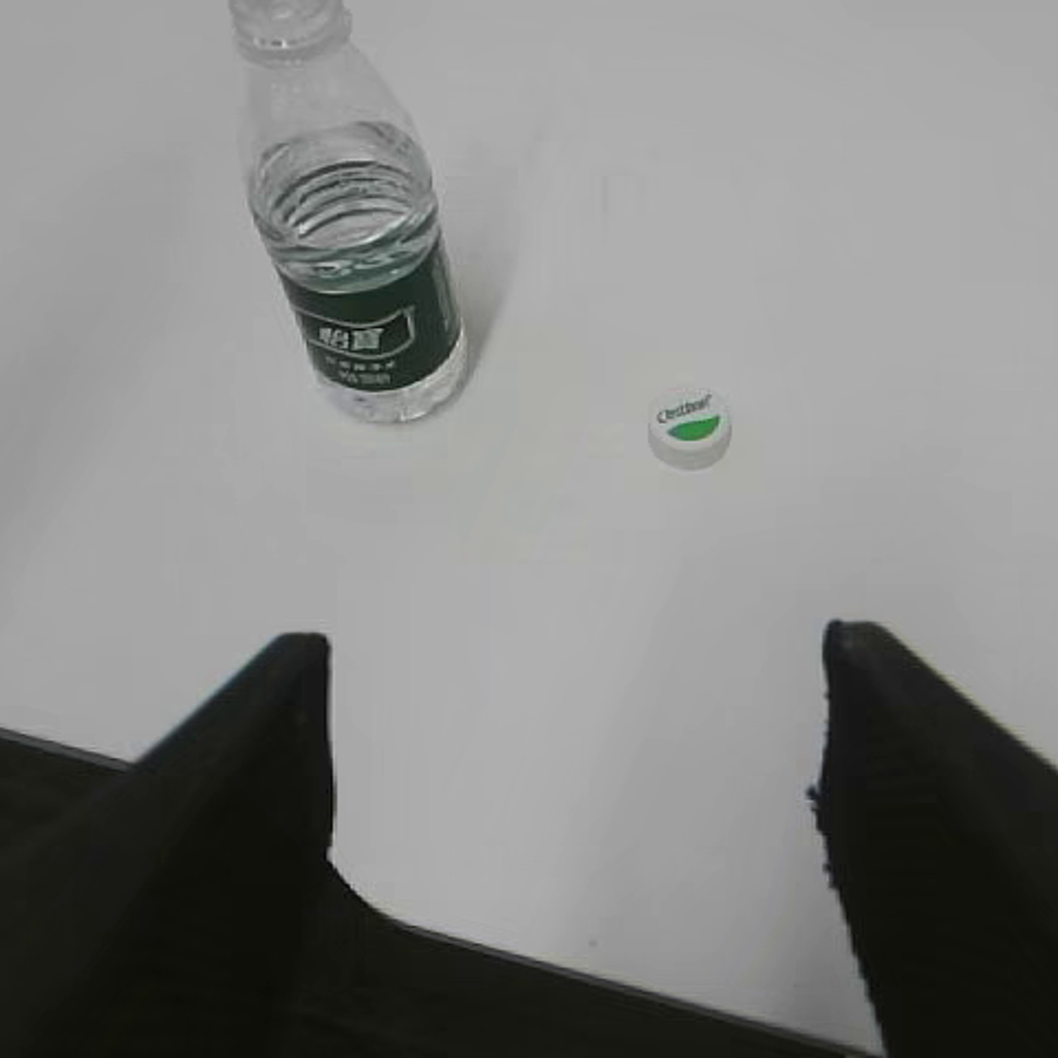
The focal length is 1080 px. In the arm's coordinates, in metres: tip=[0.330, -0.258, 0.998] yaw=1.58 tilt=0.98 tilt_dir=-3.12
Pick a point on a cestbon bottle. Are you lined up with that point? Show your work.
Cestbon bottle: at (344, 232)
Going straight down, the gripper lands at: (580, 993)
Gap right in the image ≈ -0.070 m
Gap up in the image ≈ 0.206 m
Image right, in the arm's axes = (cos(yaw), sin(yaw)) = (cos(1.58), sin(1.58)) = (-0.009, 1.000)
Image up, in the arm's axes = (-sin(yaw), cos(yaw)) = (-1.000, -0.009)
Move = gap right × image right + gap up × image up = -0.070 × (-0.009, 1.000) + 0.206 × (-1.000, -0.009) = (-0.205, -0.072) m
New position = tip + move = (0.330, -0.258) + (-0.205, -0.072) = (0.125, -0.330) m
Distance to move = √((-0.205)² + (-0.072)²) = 0.217 m
Lined up (within 0.02 m)? 0.217 ≥ 0.02, so no
